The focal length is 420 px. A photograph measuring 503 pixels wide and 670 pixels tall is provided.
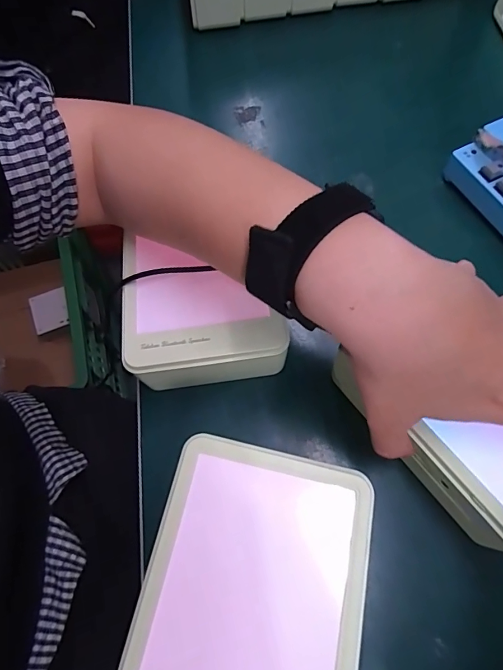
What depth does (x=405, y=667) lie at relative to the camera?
9.58 inches

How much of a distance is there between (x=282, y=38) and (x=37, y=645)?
0.629 m

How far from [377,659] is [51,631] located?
0.243 metres

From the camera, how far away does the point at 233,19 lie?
446 millimetres

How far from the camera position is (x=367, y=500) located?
22.6cm

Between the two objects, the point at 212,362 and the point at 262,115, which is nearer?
the point at 212,362

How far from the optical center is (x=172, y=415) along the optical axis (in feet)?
0.979

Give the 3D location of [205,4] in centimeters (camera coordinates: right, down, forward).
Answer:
(-5.0, -36.0, 42.2)

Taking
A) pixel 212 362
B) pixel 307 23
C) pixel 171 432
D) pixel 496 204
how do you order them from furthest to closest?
pixel 307 23 > pixel 496 204 > pixel 171 432 > pixel 212 362

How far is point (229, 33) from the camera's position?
46.3cm

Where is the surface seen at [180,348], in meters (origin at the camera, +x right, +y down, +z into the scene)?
(-0.044, 0.007, 0.259)

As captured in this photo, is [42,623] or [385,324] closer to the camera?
[385,324]

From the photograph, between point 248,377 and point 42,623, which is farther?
point 42,623

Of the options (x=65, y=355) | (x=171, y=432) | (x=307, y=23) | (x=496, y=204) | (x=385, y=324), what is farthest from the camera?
(x=65, y=355)

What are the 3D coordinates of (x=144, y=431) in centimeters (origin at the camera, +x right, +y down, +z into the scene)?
(-7.4, 6.4, 29.5)

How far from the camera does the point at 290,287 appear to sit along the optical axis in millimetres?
189

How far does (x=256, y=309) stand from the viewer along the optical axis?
0.264 metres

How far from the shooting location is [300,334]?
12.51 inches

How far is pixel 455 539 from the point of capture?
0.879ft

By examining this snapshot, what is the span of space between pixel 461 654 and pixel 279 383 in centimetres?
17.4

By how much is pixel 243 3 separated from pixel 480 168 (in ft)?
1.052

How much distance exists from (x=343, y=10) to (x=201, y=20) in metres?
0.168

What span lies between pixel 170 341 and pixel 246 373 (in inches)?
2.54
